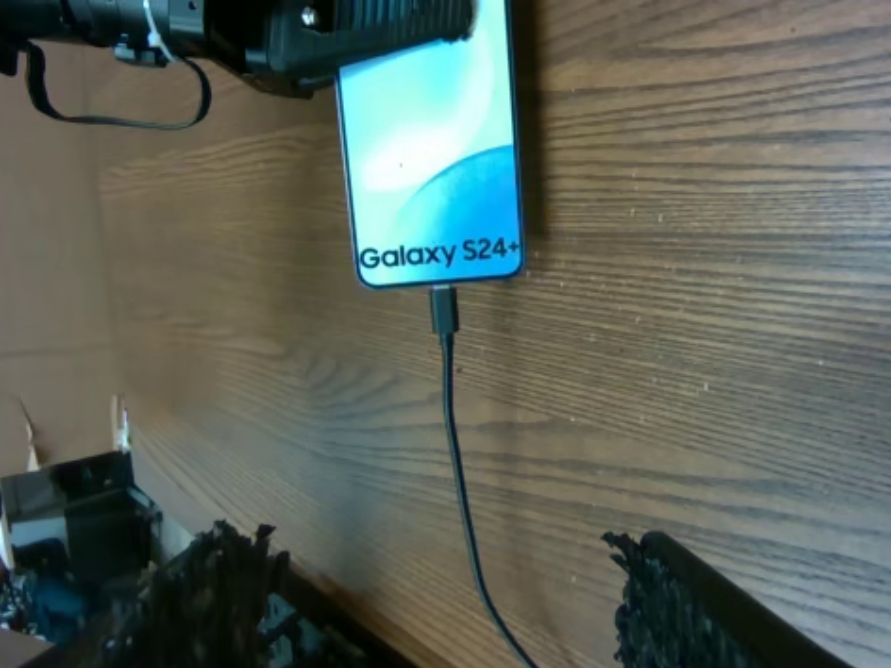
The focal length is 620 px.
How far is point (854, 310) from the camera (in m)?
0.203
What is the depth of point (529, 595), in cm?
33.0
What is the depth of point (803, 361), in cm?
21.6
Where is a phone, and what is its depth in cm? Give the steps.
Location: (429, 131)
Opposite edges: (423, 46), (441, 284)
Size in pixels = sqrt((441 - 423)^2 + (284 - 46)^2) = 239 px
Physical size: about 9.9 cm
Distance from the camera = focal length * physical size / size in pixels = 620 * 9.9 / 239 = 25.7 cm
